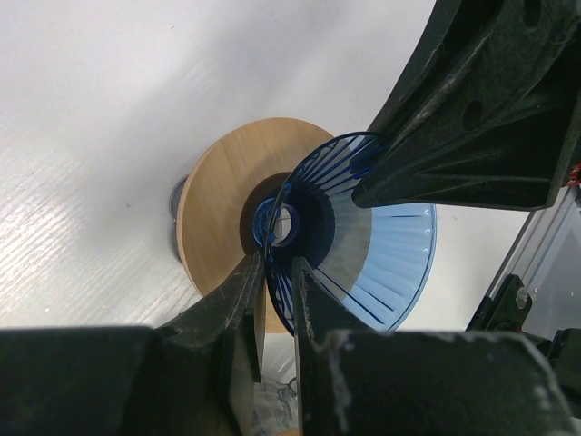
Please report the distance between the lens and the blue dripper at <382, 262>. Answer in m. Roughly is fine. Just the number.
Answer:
0.19
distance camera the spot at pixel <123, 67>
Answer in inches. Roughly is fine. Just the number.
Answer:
9
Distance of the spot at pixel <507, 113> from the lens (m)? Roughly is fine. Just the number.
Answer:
0.10
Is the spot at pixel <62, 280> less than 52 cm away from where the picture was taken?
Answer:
Yep.
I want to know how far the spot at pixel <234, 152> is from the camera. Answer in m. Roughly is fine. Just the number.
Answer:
0.18
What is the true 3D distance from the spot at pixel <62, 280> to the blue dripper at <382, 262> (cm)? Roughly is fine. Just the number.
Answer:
20
